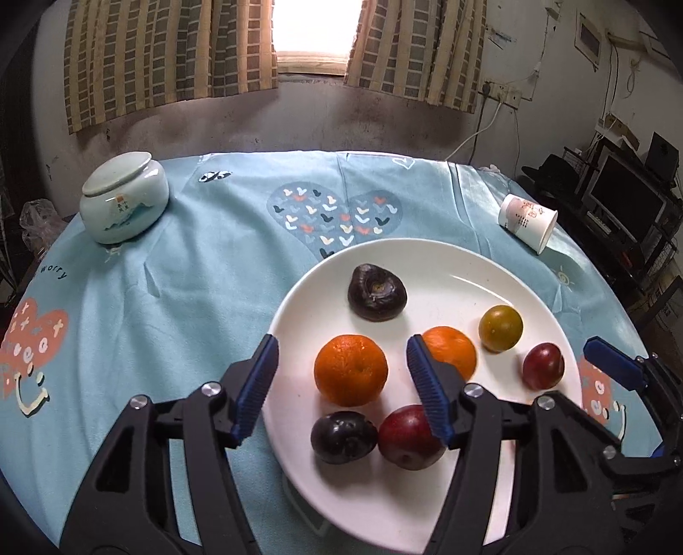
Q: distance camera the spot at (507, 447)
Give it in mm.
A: 130 mm
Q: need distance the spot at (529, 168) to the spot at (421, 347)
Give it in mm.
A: 1268 mm
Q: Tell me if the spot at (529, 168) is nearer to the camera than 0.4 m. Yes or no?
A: no
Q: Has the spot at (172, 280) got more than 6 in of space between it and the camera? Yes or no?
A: yes
